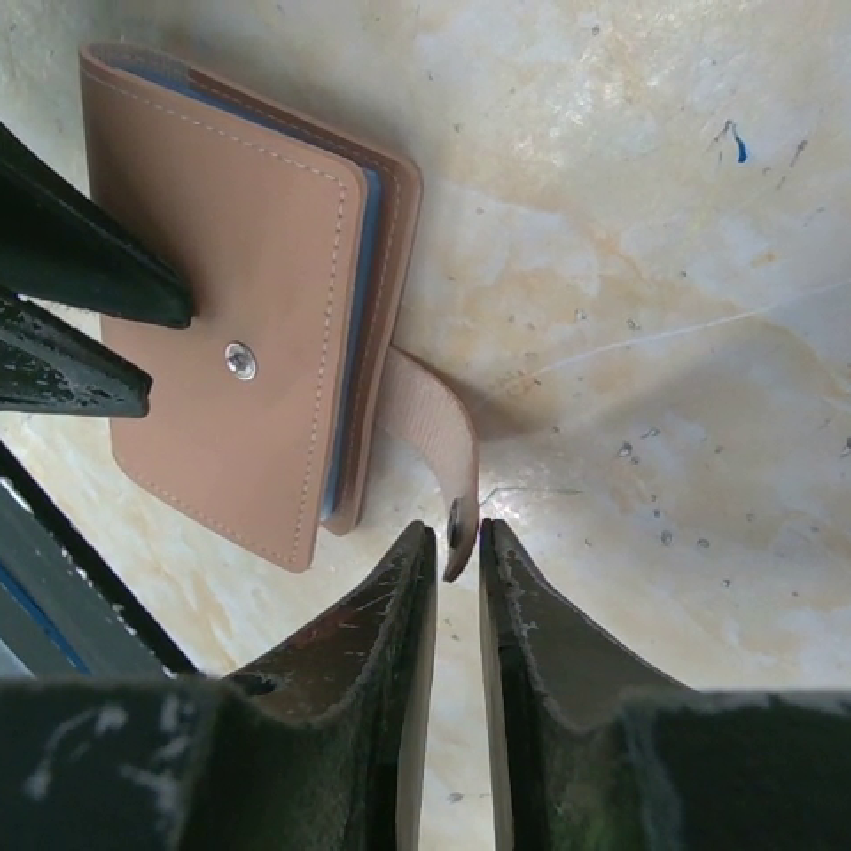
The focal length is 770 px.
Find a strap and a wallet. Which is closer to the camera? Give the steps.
Strap: pixel (422, 412), depth: about 17.3 cm
Wallet: pixel (270, 204), depth: about 14.3 cm
Depths: 14.3 < 17.3
Closer: wallet
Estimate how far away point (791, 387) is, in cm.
13.1
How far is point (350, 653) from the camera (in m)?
0.084
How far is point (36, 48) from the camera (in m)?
0.181
